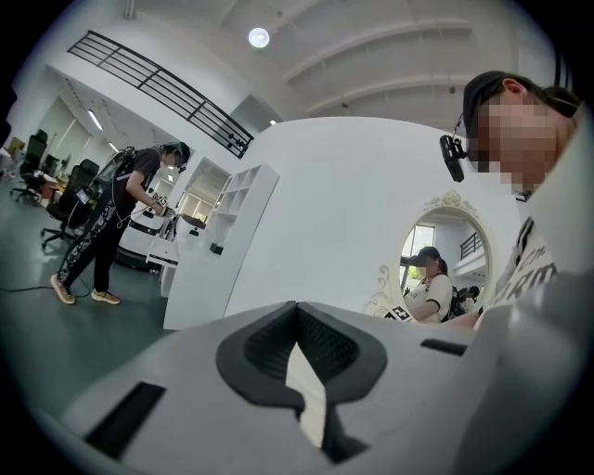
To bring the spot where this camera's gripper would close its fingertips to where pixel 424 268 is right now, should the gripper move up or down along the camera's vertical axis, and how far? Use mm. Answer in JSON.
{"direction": "down", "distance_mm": 114}

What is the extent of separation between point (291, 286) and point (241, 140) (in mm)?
4229

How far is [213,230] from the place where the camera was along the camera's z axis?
1736mm

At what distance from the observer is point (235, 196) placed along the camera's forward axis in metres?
1.664

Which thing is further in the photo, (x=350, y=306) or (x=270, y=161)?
(x=270, y=161)

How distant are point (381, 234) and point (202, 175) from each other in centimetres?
501.9

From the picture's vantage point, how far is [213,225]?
1.729 meters

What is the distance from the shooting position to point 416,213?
585 millimetres

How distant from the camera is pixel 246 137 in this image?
3.499 metres

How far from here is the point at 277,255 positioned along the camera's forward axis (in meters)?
1.135

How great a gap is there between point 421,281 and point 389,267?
0.607 ft

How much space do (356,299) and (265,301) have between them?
0.699 metres

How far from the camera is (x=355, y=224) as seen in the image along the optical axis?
0.825 metres

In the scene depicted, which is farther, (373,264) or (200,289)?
(200,289)

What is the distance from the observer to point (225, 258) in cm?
126.0

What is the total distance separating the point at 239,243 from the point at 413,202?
1449mm

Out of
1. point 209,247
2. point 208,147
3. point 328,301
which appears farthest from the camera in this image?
point 208,147

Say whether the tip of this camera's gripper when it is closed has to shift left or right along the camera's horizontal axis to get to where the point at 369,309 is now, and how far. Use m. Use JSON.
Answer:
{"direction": "right", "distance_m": 0.346}

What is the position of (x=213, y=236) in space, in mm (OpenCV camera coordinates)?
(-1125, 16, 1744)

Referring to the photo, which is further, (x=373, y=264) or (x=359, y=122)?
(x=359, y=122)

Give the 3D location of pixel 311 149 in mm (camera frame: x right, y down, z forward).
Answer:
(170, -962, 1423)

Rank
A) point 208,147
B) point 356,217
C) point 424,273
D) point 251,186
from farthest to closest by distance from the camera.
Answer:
point 208,147
point 251,186
point 356,217
point 424,273

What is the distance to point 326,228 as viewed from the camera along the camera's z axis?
3.098 ft

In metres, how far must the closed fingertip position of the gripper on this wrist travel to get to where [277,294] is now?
0.969

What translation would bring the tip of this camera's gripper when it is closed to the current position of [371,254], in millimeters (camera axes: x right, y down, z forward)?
(404, 55, 593)

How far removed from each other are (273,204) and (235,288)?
975 mm

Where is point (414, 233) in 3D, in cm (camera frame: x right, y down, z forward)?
(61.9, -0.8, 60.4)
